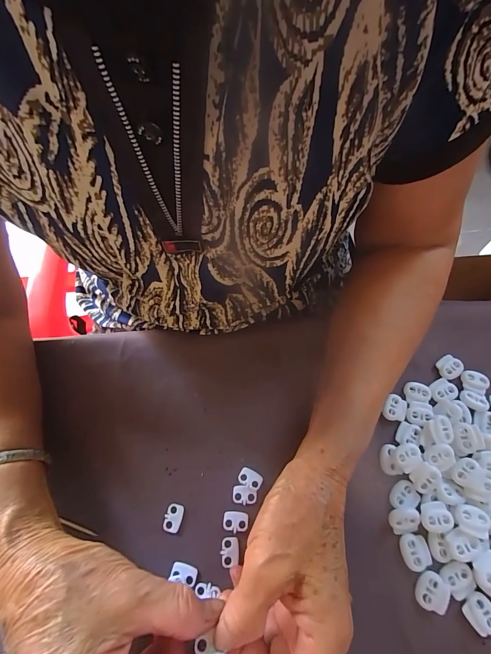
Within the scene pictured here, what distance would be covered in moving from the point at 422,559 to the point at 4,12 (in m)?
0.376

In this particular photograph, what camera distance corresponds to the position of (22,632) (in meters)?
0.154

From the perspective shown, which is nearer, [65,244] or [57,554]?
[57,554]

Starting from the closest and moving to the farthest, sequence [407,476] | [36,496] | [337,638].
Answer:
[337,638] → [36,496] → [407,476]

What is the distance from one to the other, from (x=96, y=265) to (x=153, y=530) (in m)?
0.202

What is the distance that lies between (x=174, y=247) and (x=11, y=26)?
119 mm

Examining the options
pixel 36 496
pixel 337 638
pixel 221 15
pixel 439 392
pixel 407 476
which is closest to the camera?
pixel 221 15

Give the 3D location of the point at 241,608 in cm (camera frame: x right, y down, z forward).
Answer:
(-0.2, 14.4, 16.3)

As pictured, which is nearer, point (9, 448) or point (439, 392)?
point (9, 448)

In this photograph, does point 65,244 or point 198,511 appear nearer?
point 65,244

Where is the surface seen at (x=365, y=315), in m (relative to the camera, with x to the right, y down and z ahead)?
(0.097, -0.010, 0.251)

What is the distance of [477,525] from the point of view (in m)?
0.215

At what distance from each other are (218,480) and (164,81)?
0.258 meters

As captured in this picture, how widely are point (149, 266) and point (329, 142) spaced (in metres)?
0.147

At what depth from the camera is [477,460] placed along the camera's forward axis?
0.235 meters

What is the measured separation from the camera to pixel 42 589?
6.41 inches

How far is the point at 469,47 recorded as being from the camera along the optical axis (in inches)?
5.72

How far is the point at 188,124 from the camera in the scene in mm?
152

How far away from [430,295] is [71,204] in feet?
0.890

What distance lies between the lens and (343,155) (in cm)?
17.0

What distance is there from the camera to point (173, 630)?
16.9cm

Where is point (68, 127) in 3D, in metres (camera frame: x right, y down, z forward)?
(-0.087, -0.098, 0.158)

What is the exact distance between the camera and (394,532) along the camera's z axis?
0.230 m
